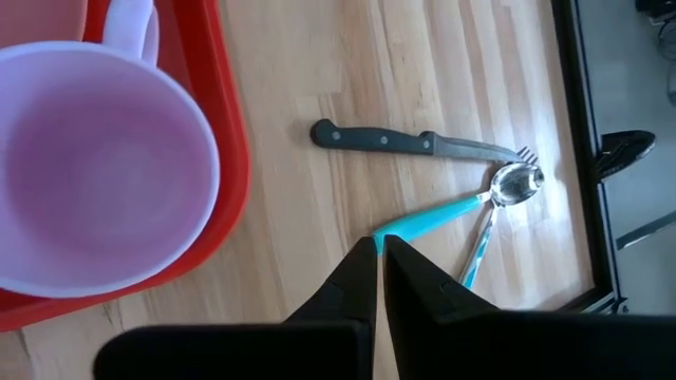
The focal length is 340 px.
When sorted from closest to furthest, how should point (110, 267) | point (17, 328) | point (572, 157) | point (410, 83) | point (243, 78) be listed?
point (110, 267)
point (17, 328)
point (243, 78)
point (410, 83)
point (572, 157)

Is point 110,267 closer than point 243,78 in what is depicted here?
Yes

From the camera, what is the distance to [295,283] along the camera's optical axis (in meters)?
0.242

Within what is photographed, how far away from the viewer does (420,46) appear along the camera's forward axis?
0.295 m

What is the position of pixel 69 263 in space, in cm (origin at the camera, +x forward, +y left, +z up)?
(12.2, 10.0, -2.6)

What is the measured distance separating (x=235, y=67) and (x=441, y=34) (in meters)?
0.188

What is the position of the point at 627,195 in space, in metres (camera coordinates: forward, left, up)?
(2.054, -1.706, -0.035)

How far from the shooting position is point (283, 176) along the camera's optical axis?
0.240m

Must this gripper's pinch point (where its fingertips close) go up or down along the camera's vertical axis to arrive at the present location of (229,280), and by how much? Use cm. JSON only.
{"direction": "down", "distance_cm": 4.0}

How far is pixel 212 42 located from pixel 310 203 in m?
0.121

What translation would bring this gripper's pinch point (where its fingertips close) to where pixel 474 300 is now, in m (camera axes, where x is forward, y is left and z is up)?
(-0.044, -0.014, -0.003)

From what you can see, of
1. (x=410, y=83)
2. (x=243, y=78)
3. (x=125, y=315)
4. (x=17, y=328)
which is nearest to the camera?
(x=17, y=328)

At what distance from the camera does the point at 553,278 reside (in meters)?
0.371

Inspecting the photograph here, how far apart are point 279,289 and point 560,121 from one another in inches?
13.81

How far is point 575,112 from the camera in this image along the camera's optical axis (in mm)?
383

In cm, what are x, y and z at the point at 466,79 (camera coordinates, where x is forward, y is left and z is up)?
(31.9, -11.3, 10.4)

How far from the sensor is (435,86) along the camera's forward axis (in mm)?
302

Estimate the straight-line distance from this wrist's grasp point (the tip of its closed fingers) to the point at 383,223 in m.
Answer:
0.169

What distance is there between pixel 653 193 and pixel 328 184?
9.160 ft

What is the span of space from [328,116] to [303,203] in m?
0.068

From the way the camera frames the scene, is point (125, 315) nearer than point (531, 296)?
Yes

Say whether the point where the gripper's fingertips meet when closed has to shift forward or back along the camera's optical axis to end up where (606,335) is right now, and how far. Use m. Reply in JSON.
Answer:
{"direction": "back", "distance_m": 0.075}

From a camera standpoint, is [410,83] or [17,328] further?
[410,83]

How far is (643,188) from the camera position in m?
2.132

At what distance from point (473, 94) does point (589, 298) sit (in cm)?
27.4

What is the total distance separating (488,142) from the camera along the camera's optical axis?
0.330m

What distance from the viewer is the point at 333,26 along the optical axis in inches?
10.22
